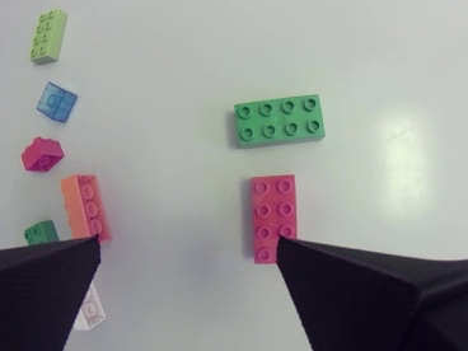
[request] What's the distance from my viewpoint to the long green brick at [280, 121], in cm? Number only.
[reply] 19.7
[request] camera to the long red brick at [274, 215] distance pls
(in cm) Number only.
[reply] 19.4
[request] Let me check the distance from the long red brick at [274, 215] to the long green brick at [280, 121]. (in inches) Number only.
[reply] 2.6
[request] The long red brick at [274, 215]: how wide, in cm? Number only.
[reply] 3.2
